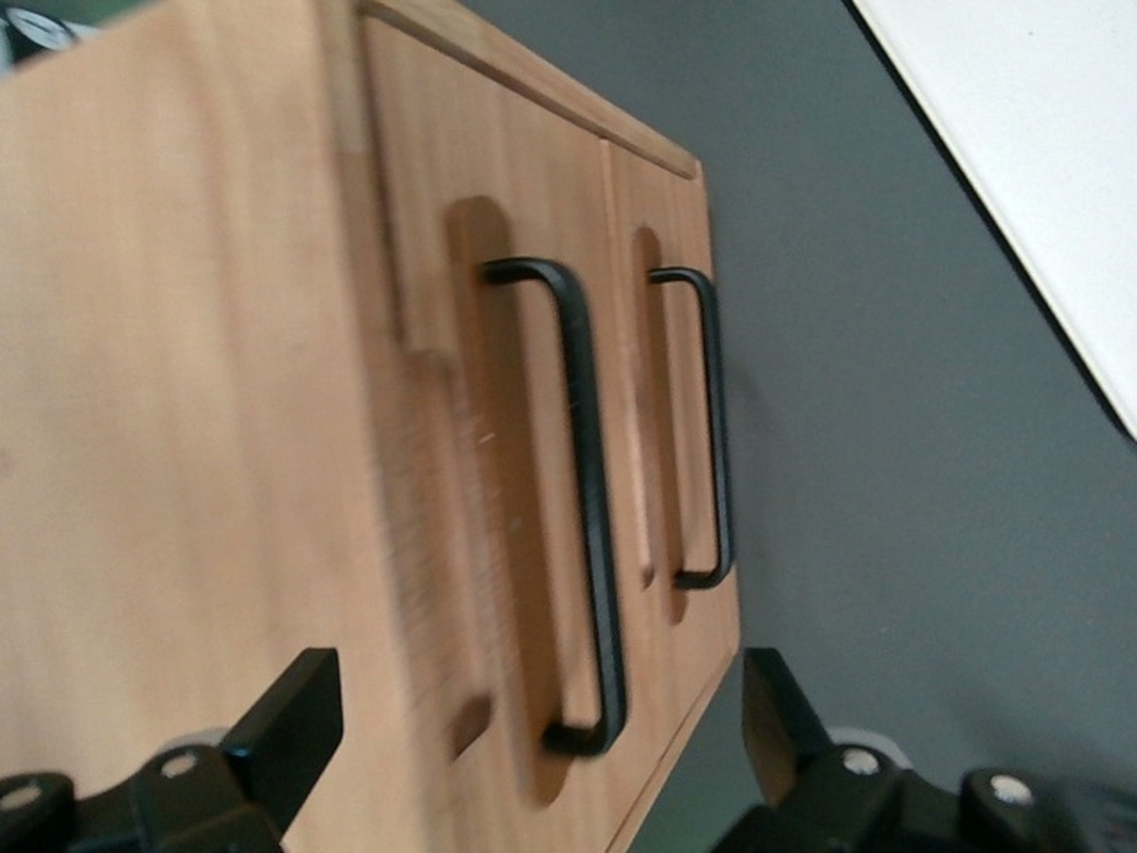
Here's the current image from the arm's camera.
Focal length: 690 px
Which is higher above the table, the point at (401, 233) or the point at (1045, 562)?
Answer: point at (401, 233)
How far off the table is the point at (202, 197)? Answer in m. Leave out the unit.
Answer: 0.332
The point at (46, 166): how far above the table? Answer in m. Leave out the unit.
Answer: 0.331
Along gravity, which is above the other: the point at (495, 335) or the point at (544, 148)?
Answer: point at (495, 335)
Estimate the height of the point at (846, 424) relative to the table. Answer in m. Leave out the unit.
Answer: 0.000
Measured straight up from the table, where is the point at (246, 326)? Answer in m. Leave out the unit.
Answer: 0.334
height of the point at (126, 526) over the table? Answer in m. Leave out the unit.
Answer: 0.337
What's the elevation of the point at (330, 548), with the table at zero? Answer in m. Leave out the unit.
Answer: 0.336
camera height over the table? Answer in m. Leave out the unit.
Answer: 0.460
